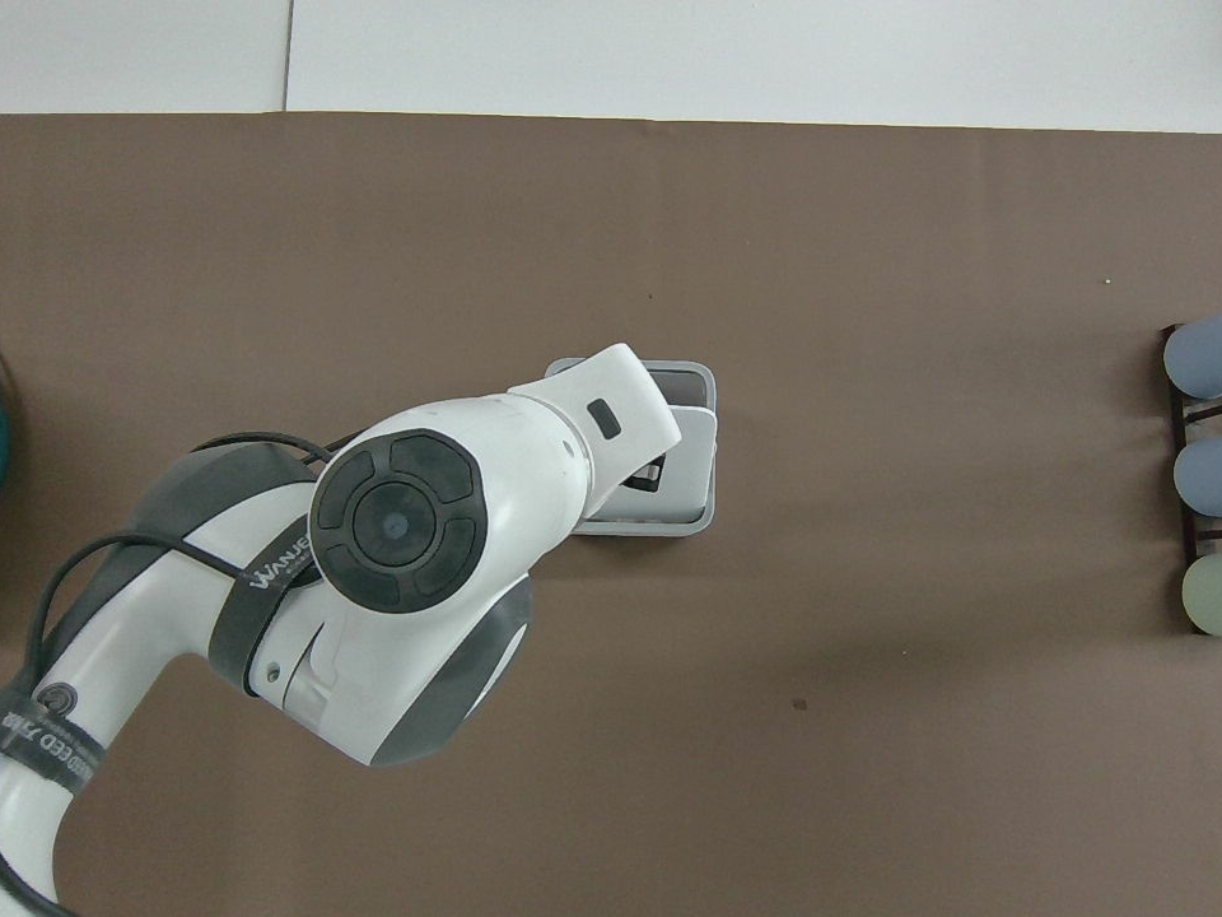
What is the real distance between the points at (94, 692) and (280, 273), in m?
0.621
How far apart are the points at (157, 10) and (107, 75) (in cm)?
9.0
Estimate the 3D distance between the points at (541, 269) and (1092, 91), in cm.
62.5
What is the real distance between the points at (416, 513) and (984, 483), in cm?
69.9
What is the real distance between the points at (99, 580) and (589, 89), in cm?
73.8
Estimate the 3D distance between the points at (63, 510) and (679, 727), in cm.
64.2
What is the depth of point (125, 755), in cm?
82.4
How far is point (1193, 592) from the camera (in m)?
0.832
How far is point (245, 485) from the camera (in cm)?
40.0
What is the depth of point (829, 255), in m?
0.918
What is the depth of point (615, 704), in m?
0.849
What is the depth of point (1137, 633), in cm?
86.1
